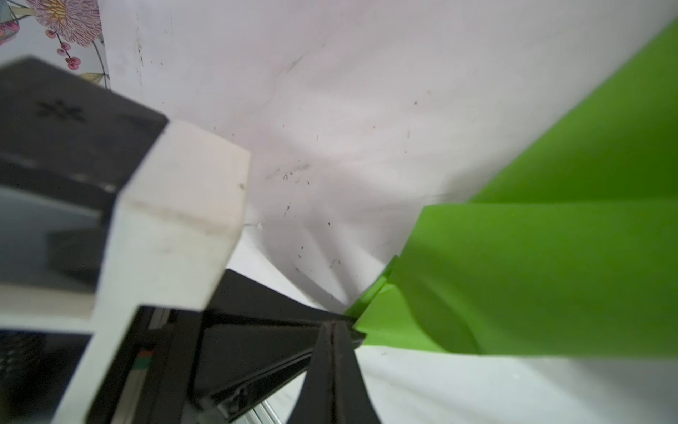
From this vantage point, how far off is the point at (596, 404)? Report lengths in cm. 8.2
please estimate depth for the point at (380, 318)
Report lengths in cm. 11.9
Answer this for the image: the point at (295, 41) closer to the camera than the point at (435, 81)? no
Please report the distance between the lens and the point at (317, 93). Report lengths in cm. 11.8
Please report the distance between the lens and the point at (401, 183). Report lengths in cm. 10.2
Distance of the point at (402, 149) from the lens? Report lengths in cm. 9.8
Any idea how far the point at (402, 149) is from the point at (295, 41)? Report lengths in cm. 7.9
